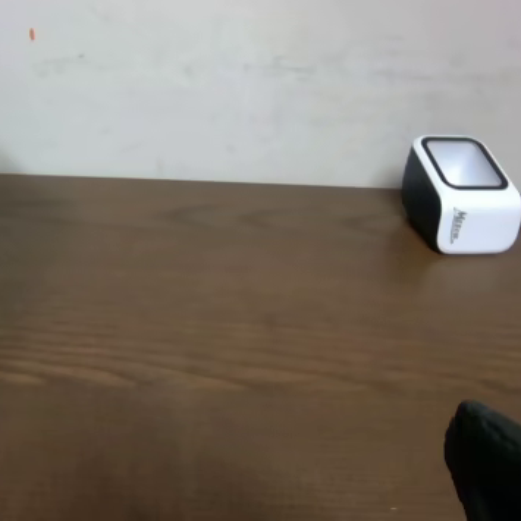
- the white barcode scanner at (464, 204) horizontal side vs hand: right
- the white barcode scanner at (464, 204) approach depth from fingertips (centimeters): 36.6
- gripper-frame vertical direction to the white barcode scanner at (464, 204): down
